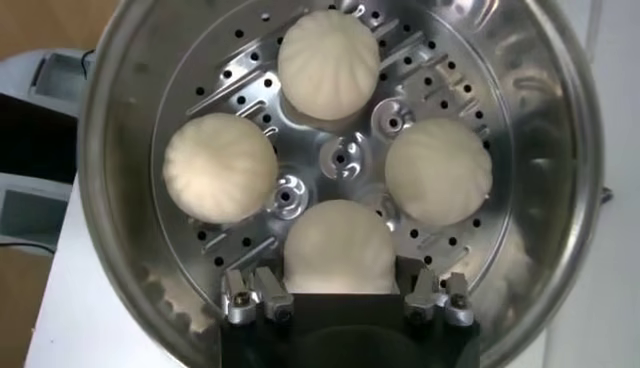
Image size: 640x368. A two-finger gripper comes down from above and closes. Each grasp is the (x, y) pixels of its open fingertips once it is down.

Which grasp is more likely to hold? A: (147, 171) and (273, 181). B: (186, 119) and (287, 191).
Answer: B

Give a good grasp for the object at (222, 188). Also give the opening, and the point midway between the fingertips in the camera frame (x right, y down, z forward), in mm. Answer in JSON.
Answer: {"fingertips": [[216, 231], [243, 111]], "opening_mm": 86, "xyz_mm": [-66, -12, 233]}

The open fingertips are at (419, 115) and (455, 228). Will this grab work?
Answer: Yes

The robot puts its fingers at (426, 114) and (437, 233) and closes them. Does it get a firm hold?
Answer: Yes

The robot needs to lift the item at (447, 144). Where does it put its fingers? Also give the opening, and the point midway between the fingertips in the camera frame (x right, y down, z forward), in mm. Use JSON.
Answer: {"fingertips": [[415, 115], [444, 232]], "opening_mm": 90, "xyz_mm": [79, -10, 247]}

